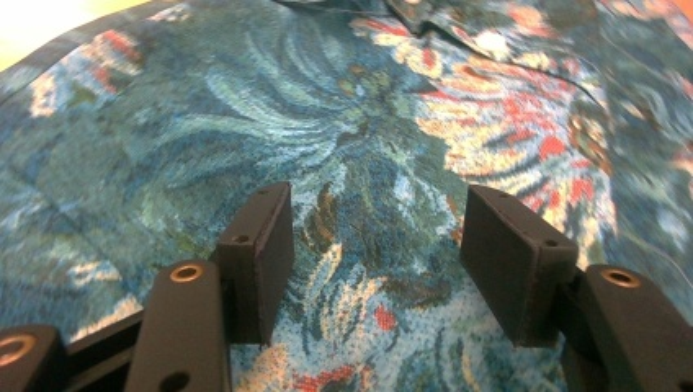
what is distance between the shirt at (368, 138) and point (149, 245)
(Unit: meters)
~0.083 m
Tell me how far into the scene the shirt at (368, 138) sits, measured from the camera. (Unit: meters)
~0.136 m
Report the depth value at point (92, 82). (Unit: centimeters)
~12.1 cm
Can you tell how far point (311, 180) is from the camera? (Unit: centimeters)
~12.1 cm
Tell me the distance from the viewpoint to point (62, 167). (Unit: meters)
~0.104 m
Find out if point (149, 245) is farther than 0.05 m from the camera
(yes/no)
Yes
